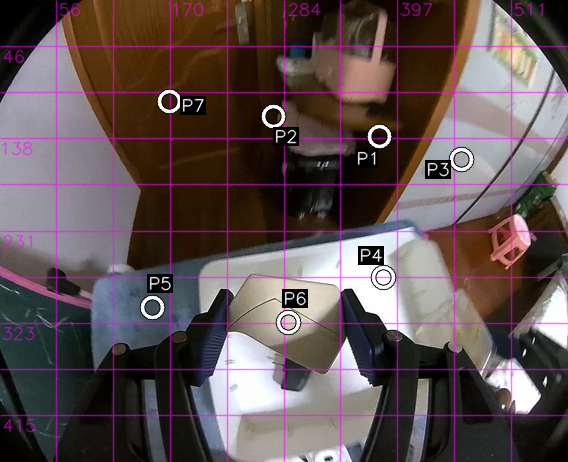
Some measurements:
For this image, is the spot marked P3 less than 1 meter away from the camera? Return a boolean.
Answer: True
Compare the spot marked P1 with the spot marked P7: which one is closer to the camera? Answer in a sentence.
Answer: Looking at the spot marked P1 and the spot marked P7, the camera sits closer to the spot marked P1.
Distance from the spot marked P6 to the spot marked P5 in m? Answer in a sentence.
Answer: Going straight from the spot marked P5 to the spot marked P6 covers 0.292 meters.
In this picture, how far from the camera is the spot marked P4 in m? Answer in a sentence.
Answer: The camera depth at the spot marked P4 is 0.311 meters.
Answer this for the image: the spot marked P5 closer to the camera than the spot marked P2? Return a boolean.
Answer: True
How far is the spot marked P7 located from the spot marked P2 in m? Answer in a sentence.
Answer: The 3D distance between the spot marked P7 and the spot marked P2 comes to 0.514 meters.
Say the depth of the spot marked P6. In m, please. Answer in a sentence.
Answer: The estimated depth of the spot marked P6 from the camera is 0.097 meters.
